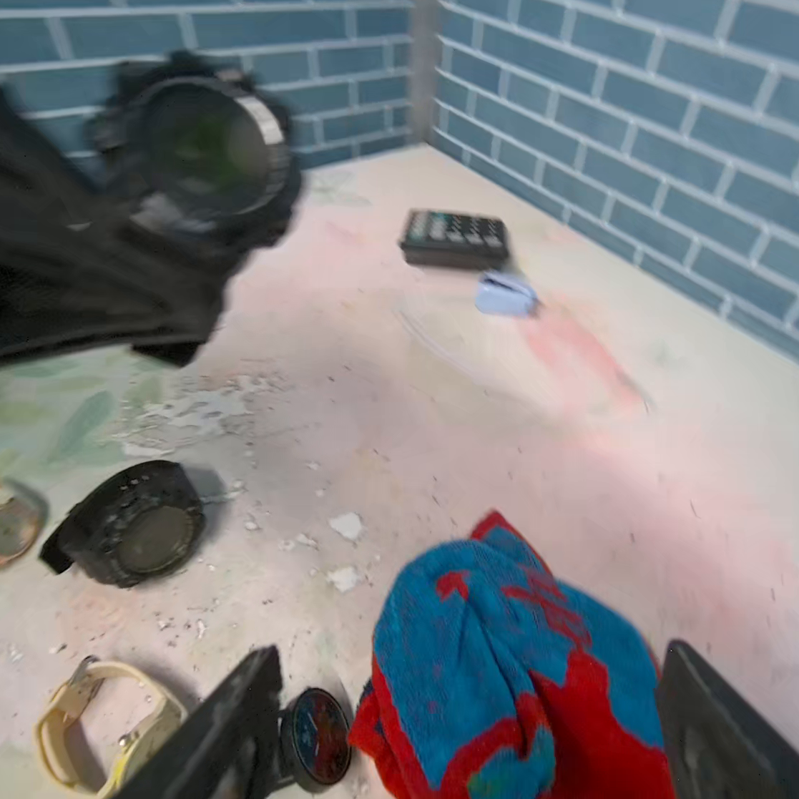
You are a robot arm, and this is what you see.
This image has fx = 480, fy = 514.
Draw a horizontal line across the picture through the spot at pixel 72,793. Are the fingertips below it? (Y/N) N.
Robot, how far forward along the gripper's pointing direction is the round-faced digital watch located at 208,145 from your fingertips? It's 9 cm.
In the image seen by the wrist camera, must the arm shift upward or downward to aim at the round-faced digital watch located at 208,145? Direction: up.
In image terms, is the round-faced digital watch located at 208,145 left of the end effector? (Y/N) Y
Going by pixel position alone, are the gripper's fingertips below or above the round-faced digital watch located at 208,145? In the picture, the gripper's fingertips are below the round-faced digital watch located at 208,145.
